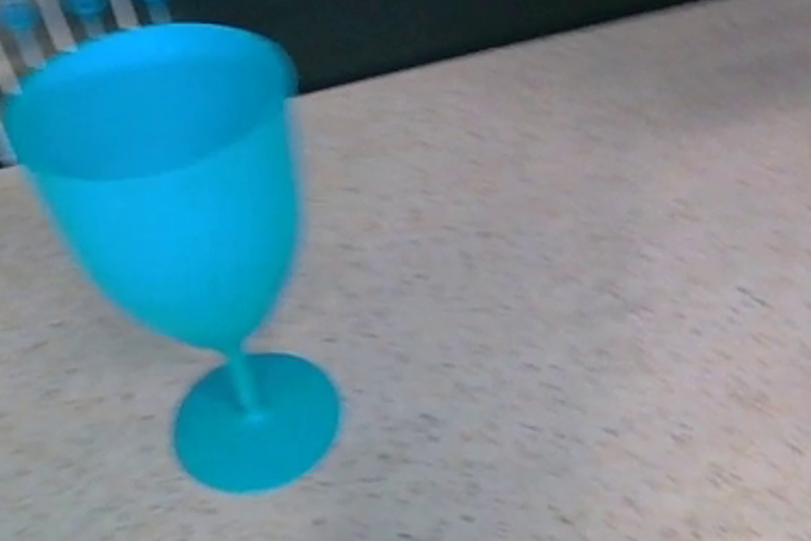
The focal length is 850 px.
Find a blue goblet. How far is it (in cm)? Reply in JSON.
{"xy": [150, 135], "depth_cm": 28.3}
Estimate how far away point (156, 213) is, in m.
0.228
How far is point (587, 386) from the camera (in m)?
0.379
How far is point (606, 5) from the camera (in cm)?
58.3
